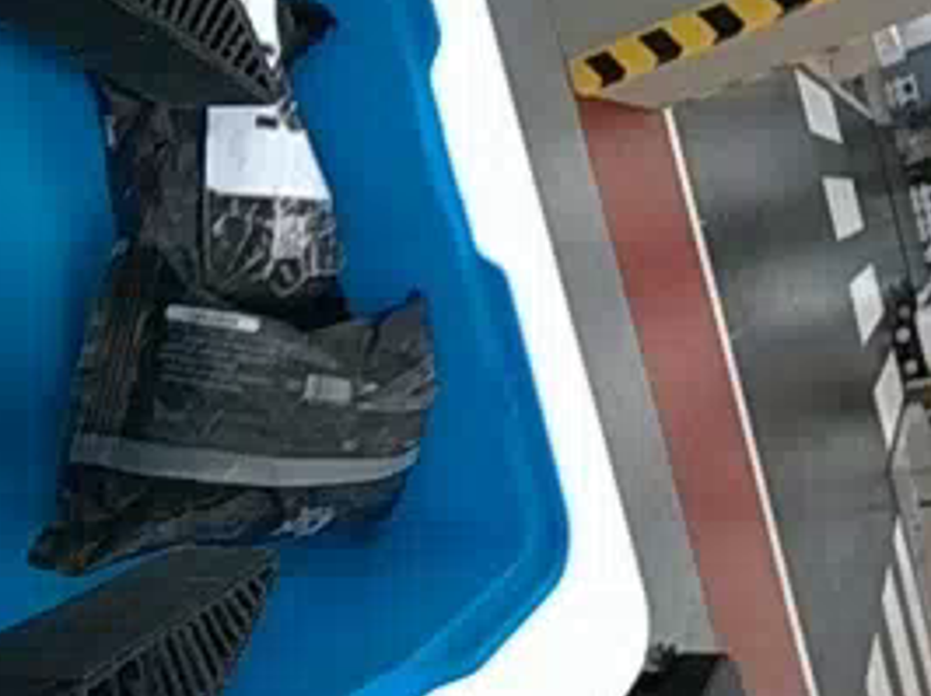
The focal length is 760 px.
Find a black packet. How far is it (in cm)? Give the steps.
Pixel: (243, 435)
Edges: (74, 403), (407, 468)
Apparent size = √((407 − 74)² + (468 − 403)²) = 339 px
Real size ≈ 10.2 cm
Depth = focal length × real size / apparent size = 760 × 10.2 / 339 = 22.9 cm
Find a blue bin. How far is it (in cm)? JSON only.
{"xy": [400, 606], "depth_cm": 24.9}
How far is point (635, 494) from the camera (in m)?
2.20
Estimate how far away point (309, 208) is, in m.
0.27
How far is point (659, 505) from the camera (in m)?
2.33
